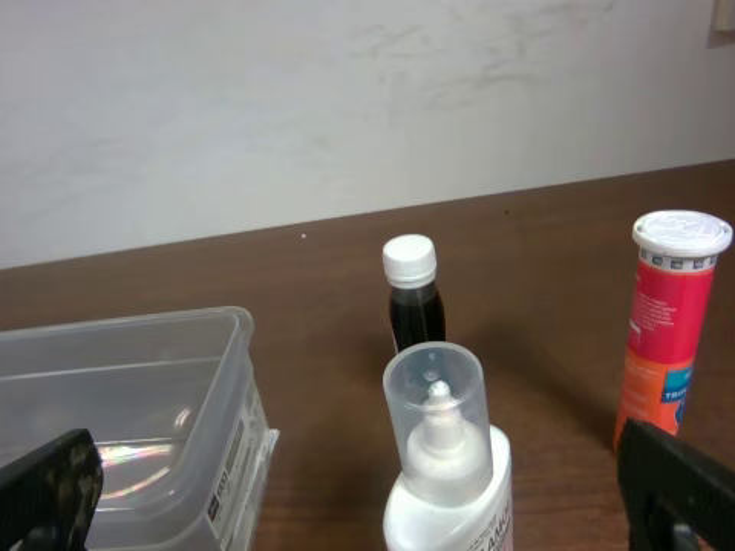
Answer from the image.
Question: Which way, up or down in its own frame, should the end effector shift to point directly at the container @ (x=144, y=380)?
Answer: In the tool frame, the vertical direction toward the container @ (x=144, y=380) is down.

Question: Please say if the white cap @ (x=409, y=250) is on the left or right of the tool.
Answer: Hmm, right.

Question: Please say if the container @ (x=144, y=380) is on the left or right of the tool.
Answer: Hmm, left.

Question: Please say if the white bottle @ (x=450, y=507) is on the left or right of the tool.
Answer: Hmm, right.

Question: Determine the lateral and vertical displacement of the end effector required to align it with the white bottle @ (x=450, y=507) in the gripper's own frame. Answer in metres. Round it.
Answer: Shift 0.04 m right and 0.07 m down.

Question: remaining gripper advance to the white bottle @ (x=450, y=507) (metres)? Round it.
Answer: 0.04 m forward.

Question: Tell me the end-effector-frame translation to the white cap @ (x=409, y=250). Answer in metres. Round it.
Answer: Shift 0.04 m right, 0.04 m down and 0.20 m forward.

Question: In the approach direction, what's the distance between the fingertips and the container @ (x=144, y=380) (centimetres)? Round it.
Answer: I'd say 19 cm.

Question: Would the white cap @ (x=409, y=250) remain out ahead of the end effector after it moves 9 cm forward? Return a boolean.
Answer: true

